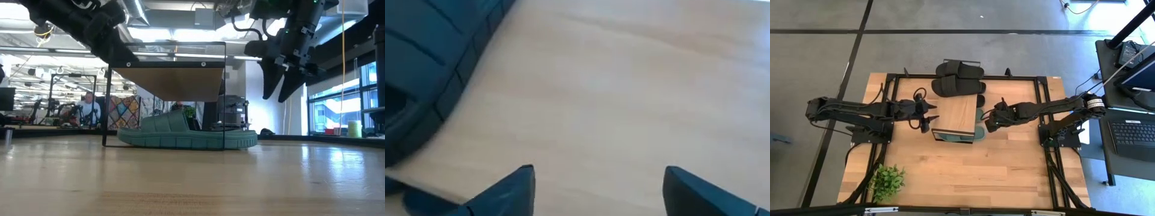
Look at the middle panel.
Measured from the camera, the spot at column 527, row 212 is 94 mm away.
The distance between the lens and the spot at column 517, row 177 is 93 mm.
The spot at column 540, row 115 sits 165 mm from the camera.
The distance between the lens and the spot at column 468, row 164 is 147 mm.
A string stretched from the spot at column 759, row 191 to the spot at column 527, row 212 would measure 93 mm.
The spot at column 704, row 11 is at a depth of 217 mm.
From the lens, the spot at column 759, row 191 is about 126 mm away.
